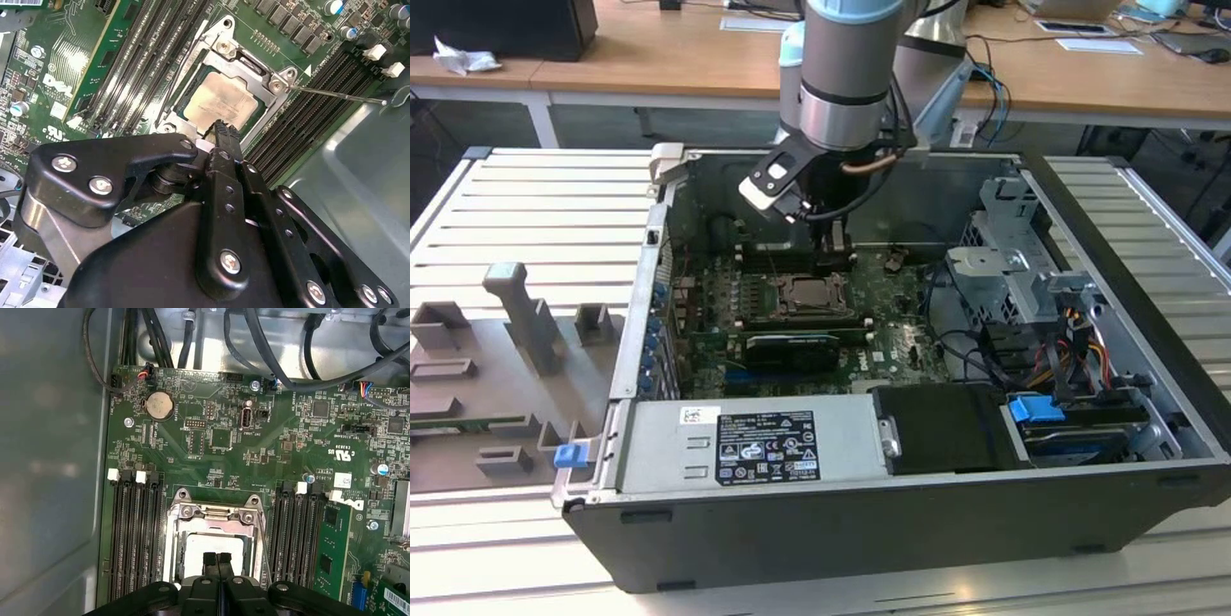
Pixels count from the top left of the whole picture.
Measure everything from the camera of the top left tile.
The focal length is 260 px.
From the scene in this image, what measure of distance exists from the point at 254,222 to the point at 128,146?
54mm

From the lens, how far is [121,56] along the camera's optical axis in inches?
6.47

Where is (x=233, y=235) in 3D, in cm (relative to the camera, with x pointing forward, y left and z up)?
(7.1, -0.8, -2.3)

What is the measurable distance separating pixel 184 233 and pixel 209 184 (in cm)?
2.4

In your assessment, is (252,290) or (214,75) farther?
(214,75)

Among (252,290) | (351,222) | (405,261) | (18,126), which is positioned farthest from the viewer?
(18,126)

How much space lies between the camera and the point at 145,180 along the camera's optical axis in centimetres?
10.8

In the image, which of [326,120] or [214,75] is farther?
[326,120]

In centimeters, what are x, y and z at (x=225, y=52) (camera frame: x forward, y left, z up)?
(16.5, -1.4, 6.5)

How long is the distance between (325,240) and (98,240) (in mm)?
82

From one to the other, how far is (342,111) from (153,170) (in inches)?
6.19

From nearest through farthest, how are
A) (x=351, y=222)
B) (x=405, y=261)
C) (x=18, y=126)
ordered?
(x=405, y=261) → (x=351, y=222) → (x=18, y=126)

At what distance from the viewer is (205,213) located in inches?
3.13

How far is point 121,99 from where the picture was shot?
0.180m

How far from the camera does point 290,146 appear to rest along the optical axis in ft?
0.678

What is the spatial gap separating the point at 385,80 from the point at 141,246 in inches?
7.70

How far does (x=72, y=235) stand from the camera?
6.4 centimetres

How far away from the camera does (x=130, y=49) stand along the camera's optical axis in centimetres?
16.3

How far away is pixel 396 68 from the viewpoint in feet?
0.531

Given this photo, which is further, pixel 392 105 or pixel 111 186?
pixel 392 105

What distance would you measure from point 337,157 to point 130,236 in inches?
7.00

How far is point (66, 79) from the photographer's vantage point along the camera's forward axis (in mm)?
174

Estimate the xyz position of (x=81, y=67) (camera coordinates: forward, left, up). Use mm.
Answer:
(170, 83, 57)
